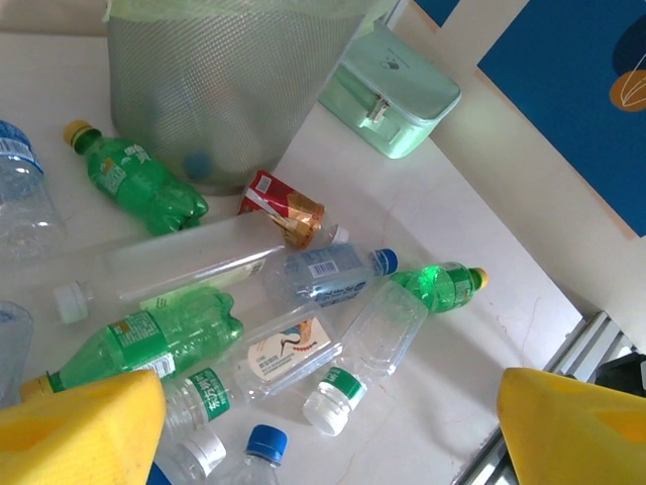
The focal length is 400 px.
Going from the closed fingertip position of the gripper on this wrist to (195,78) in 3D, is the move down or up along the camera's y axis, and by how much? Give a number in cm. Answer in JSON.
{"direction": "up", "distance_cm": 17.5}

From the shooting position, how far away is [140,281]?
1.075 feet

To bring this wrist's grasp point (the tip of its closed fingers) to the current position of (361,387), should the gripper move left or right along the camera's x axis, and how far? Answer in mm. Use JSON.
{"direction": "right", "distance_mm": 34}

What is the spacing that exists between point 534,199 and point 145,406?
79.5 cm

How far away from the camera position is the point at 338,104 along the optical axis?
2.150 ft

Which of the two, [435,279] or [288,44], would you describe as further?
[435,279]

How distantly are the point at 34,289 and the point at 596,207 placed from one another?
794mm

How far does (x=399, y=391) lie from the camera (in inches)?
17.09

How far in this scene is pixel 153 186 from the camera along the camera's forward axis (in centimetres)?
38.4

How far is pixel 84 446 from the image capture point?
0.066 metres

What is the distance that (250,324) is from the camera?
1.325ft

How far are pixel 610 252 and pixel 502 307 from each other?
254 millimetres

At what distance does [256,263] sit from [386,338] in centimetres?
14.8

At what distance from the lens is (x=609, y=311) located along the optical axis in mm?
699

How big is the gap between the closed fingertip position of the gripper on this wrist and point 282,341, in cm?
25.8

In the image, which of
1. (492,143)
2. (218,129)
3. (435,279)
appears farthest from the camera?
(492,143)

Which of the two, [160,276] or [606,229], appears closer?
[160,276]

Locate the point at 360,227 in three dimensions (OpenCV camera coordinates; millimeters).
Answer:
(52, -20, 553)

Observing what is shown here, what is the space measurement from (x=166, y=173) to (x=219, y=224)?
76mm

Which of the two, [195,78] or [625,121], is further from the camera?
[625,121]

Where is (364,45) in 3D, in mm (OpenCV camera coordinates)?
(71, -335, 675)

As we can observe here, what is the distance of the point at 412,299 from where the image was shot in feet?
1.386

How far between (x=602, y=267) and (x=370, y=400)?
1.741 ft

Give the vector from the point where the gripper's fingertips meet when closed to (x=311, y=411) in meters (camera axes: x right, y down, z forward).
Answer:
(-0.013, 0.120, 0.268)

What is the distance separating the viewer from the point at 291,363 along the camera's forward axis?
1.103ft

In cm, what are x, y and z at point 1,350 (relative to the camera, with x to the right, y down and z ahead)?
(-22.1, 7.4, 27.0)

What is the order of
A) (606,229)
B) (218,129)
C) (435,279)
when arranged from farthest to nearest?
(606,229) → (435,279) → (218,129)
